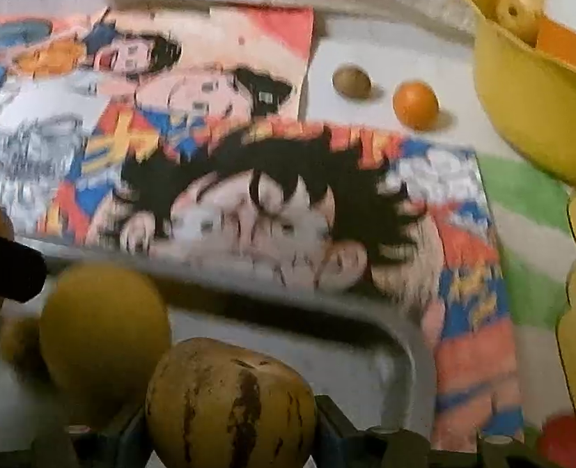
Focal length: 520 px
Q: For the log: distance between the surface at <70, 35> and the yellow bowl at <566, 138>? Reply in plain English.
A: approx 439 millimetres
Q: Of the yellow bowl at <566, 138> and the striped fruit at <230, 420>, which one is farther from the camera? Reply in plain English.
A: The yellow bowl is the more distant one.
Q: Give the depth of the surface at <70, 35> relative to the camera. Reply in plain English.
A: I'd say 455 millimetres.
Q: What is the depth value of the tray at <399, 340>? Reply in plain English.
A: Approximately 229 millimetres.
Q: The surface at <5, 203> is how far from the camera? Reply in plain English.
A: Depth: 294 millimetres.
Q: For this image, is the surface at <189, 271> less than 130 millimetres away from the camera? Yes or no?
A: No
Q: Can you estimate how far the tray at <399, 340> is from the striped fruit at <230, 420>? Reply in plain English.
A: Somewhere around 135 millimetres.
